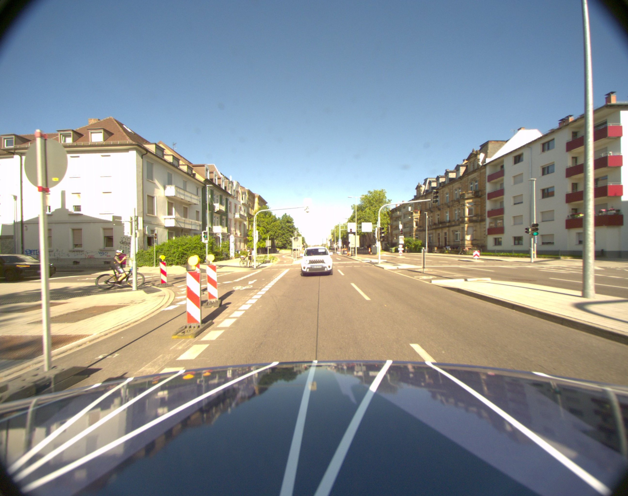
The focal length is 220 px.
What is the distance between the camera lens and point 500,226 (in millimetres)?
32438

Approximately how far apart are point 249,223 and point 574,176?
5540cm

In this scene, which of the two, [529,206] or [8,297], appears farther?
[529,206]

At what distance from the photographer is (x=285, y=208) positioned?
19.9 metres

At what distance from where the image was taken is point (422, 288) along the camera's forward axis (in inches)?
347

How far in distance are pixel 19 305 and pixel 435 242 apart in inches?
2199

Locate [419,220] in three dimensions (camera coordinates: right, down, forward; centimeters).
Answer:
(2592, -740, 5496)

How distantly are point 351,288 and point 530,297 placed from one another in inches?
215

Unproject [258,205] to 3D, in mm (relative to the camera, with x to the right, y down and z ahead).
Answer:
(-15839, -12694, 61748)

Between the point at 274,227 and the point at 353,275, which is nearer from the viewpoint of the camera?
the point at 353,275

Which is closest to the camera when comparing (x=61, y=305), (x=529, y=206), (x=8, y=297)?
(x=61, y=305)

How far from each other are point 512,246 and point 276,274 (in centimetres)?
3356

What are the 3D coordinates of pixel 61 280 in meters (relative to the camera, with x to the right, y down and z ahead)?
(-16.08, 1.89, 13.97)

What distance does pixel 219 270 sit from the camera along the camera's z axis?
18932mm

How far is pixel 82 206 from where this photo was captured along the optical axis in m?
21.3

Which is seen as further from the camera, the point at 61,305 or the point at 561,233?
the point at 561,233

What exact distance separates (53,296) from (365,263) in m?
20.2

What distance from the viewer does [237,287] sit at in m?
10.5

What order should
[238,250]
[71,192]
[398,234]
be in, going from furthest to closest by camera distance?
[398,234], [238,250], [71,192]

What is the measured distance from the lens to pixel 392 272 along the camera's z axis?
14.3 meters

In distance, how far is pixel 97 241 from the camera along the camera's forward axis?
835 inches

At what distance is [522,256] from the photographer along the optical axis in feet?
85.2

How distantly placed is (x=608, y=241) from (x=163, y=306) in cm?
3553
